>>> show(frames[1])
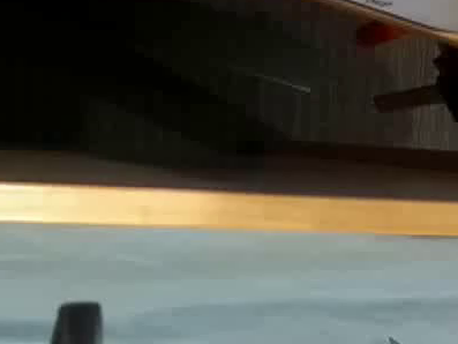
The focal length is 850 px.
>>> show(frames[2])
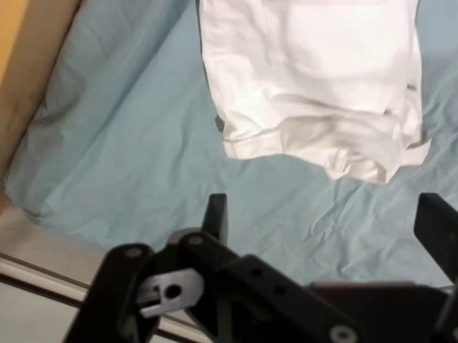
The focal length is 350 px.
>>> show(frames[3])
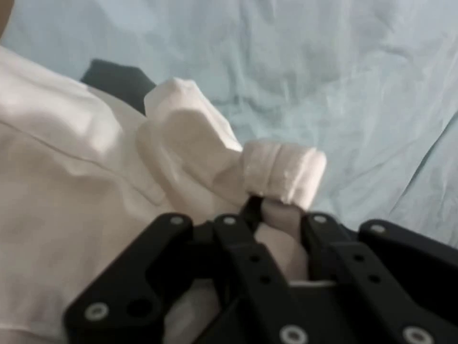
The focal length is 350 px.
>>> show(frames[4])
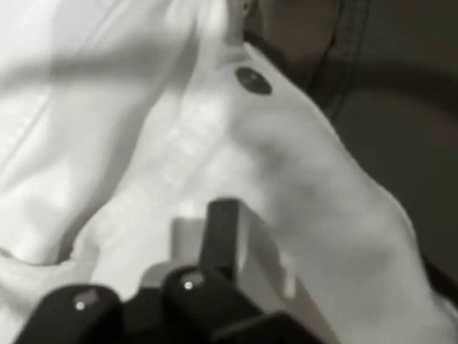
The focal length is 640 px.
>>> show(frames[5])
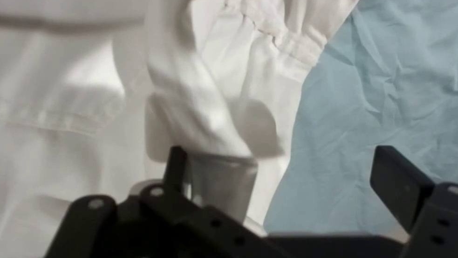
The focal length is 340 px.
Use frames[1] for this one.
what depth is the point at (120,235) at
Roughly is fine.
Looks like 53 cm.

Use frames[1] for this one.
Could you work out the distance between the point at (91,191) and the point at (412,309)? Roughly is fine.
Somewhere around 33 cm.

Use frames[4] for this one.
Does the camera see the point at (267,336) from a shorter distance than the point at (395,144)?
yep

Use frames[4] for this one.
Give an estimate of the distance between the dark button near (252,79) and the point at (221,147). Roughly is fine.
That's roughly 2 cm.

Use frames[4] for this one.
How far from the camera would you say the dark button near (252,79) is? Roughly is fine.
The depth is 16 cm.

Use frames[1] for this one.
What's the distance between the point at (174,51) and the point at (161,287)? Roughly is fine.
Roughly 82 cm in a straight line.

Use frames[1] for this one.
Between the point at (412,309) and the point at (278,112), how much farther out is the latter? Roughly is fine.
Just about 77 cm.

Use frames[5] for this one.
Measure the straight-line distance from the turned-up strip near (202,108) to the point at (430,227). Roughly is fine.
I'd say 8 cm.

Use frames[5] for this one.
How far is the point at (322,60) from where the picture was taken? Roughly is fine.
The point at (322,60) sits about 36 cm away.

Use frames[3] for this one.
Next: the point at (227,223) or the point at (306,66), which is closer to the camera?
Going with the point at (227,223).

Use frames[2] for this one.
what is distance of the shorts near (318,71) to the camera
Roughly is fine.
It's 36 cm away.

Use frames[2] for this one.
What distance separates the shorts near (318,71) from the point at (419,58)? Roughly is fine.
approx 14 cm

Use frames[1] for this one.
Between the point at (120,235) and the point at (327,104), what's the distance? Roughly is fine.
Best guess: 94 cm.

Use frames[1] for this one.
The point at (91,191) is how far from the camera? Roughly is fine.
Maybe 38 cm.

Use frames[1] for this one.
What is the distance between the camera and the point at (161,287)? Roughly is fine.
Maybe 55 cm.

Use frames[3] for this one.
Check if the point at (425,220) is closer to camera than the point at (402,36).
nope

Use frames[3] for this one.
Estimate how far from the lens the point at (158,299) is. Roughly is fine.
It's 9 cm away.

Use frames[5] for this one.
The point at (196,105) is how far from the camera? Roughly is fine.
The camera is 14 cm from the point at (196,105).

